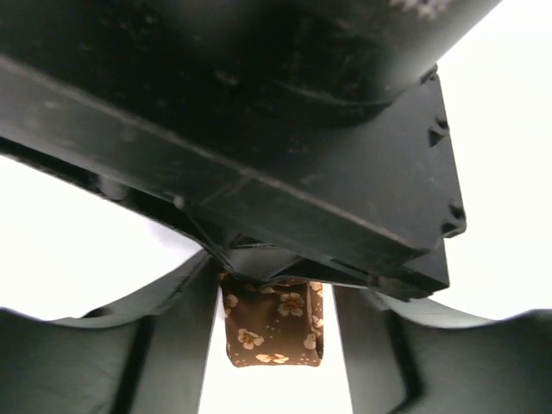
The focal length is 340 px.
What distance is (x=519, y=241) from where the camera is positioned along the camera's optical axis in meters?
0.143

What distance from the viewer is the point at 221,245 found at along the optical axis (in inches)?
3.66

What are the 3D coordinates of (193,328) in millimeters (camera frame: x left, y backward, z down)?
(26, -100, 36)

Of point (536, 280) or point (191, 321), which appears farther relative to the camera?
point (536, 280)

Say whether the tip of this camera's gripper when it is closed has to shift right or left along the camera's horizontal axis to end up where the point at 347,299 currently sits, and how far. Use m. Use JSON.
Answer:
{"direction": "right", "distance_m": 0.026}

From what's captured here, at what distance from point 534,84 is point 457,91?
0.029m

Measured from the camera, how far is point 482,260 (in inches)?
5.77

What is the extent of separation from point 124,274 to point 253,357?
0.236ft

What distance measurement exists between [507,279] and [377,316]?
0.355 ft

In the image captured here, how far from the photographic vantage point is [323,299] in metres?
0.156

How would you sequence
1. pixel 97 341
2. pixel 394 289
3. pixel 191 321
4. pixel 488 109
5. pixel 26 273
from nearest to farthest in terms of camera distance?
pixel 97 341
pixel 394 289
pixel 191 321
pixel 488 109
pixel 26 273

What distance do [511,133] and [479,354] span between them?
0.120 metres

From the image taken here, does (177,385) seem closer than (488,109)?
Yes

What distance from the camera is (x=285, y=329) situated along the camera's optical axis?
0.142 meters

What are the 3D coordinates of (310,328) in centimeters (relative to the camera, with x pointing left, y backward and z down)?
(-1.4, -14.1, 5.0)

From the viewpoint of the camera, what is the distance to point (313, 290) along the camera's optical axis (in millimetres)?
145

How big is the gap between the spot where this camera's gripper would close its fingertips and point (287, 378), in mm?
73

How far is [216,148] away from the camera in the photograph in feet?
0.146

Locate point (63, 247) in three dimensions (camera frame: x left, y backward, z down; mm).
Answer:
(101, -150, 16)

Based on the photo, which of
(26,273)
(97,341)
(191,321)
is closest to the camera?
(97,341)

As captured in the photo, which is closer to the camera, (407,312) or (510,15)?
(407,312)

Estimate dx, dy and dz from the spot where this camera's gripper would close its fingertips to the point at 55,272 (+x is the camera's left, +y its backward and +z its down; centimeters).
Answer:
(10.6, -0.5, 1.1)

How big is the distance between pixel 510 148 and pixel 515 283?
0.210ft

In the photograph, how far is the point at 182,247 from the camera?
151 millimetres

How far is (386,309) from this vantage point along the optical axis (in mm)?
74

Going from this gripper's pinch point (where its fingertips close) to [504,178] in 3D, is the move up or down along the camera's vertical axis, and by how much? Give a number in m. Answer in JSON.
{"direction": "up", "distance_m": 0.032}

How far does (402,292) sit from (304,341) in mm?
82
